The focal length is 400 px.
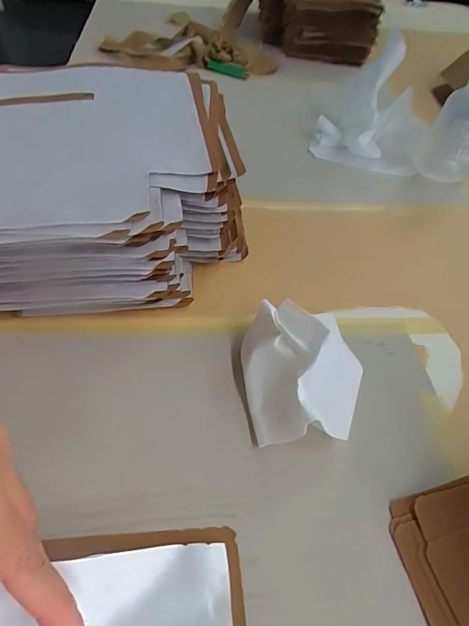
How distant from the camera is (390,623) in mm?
214

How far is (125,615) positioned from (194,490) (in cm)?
6.9

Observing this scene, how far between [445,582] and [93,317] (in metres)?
0.286

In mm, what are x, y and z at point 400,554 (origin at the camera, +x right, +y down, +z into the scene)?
(96, 140, 234)

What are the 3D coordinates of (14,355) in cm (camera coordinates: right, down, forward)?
(-15.9, 3.1, 29.3)

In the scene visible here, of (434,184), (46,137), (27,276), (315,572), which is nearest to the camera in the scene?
(315,572)

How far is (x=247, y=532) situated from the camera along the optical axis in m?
0.233

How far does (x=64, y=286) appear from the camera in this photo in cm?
29.9

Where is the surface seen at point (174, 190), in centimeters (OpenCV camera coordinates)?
(-4.2, -8.6, 28.4)

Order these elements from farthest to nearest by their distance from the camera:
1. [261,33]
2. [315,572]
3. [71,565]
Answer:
[261,33], [315,572], [71,565]

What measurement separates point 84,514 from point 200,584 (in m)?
0.076

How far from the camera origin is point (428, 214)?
0.458 meters

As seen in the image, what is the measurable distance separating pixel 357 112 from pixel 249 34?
37.5 cm

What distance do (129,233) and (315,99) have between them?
44.4 centimetres

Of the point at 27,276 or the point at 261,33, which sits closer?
the point at 27,276

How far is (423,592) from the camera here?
0.222 meters

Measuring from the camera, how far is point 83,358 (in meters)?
0.294

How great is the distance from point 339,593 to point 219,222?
268 mm

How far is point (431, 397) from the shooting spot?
305mm

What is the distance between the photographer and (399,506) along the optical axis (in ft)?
0.814

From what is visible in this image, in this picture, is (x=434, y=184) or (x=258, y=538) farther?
(x=434, y=184)

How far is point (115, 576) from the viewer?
203mm

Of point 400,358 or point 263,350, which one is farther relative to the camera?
point 400,358
